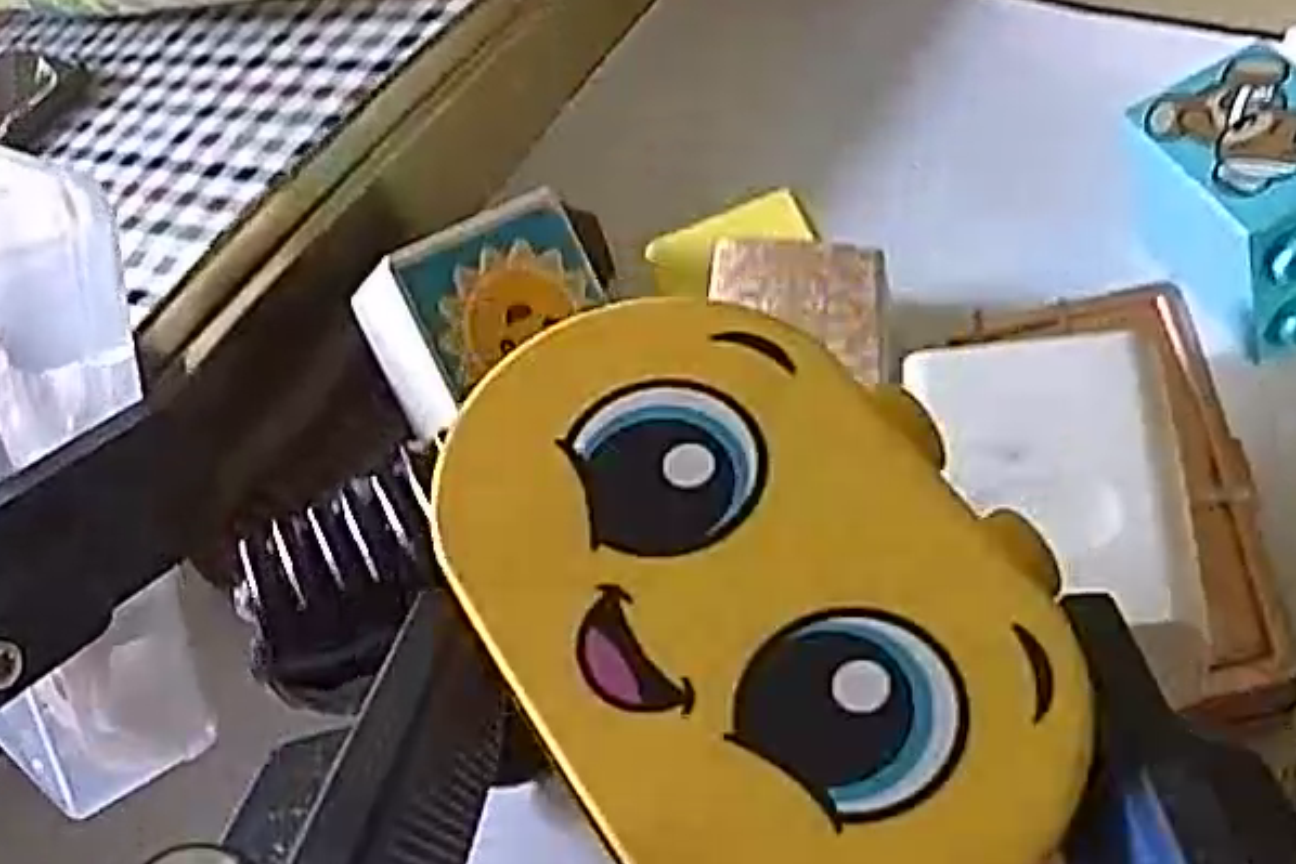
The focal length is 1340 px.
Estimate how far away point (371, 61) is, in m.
0.367
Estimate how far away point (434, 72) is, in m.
0.264
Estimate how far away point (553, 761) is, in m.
0.093
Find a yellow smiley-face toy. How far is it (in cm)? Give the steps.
Location: (807, 681)
Edge pixels: (564, 774), (972, 511)
Size in pixels = sqrt((972 - 564)^2 + (774 - 511)^2) = 485 px
Physical size: about 3.7 cm
Distance from the camera = focal length * physical size / size in pixels = 1340 * 3.7 / 485 = 10.2 cm
